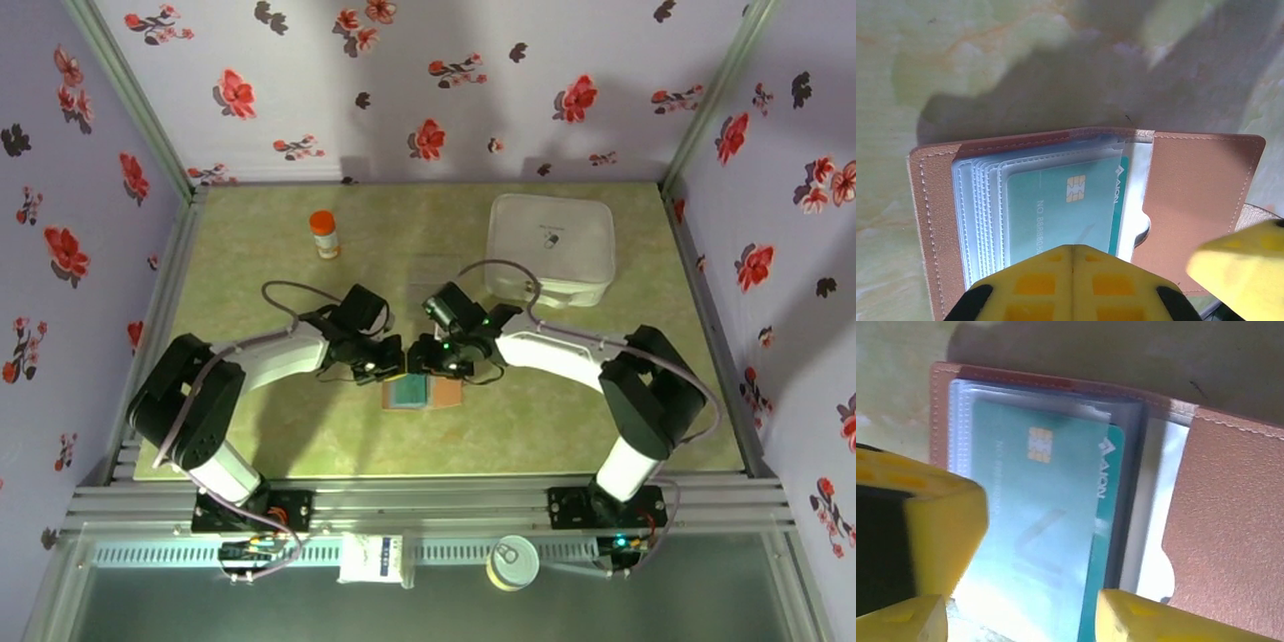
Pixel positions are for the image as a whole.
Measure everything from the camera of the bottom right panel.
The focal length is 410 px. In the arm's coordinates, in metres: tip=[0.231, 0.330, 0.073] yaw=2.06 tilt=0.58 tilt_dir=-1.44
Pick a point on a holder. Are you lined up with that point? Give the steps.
Holder: pixel (1262, 515)
Where the gripper would land: (1094, 536)
Gap right in the image ≈ 0.046 m
Gap up in the image ≈ 0.010 m
Image right, in the arm's axes = (cos(yaw), sin(yaw)) = (cos(2.06), sin(2.06)) = (-0.470, 0.883)
Image up, in the arm's axes = (-sin(yaw), cos(yaw)) = (-0.883, -0.470)
Move = gap right × image right + gap up × image up = 0.046 × (-0.470, 0.883) + 0.010 × (-0.883, -0.470) = (-0.030, 0.036) m
Target = tip + move = (0.231, 0.330) + (-0.030, 0.036) = (0.201, 0.366) m
Length of the move = √((-0.030)² + 0.036²) = 0.047 m
Lined up (within 0.02 m)? 0.047 ≥ 0.02, so no
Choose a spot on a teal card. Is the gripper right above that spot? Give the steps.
Teal card: pixel (1042, 525)
Where the gripper would land: (1094, 536)
Gap right in the image ≈ -0.018 m
Gap up in the image ≈ 0.000 m
Image right, in the arm's axes = (cos(yaw), sin(yaw)) = (cos(2.06), sin(2.06)) = (-0.470, 0.883)
Image up, in the arm's axes = (-sin(yaw), cos(yaw)) = (-0.883, -0.470)
Move = gap right × image right + gap up × image up = -0.018 × (-0.470, 0.883) + 0.000 × (-0.883, -0.470) = (0.008, -0.016) m
Target = tip + move = (0.231, 0.330) + (0.008, -0.016) = (0.239, 0.314) m
Length of the move = √(0.008² + (-0.016)²) = 0.018 m
Lined up (within 0.02 m)? 0.018 < 0.02, so yes
